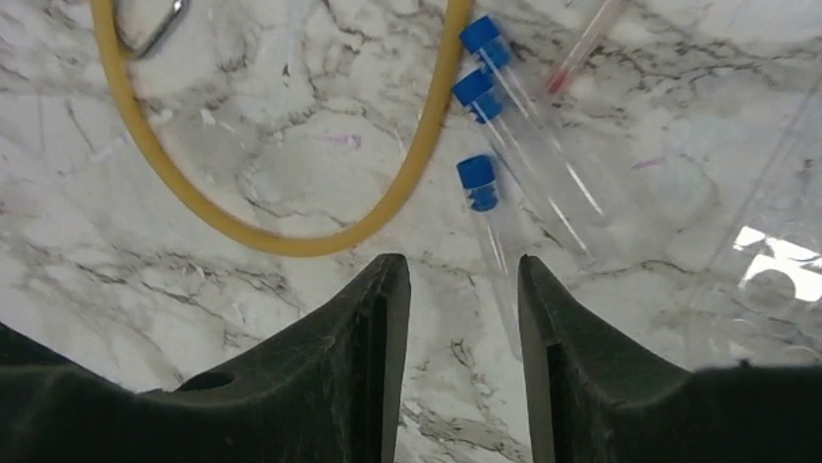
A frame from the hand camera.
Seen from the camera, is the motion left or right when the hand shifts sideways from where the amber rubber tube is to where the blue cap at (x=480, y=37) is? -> right
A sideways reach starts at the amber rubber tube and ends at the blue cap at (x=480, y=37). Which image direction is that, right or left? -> right
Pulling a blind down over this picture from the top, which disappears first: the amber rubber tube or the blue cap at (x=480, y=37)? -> the blue cap
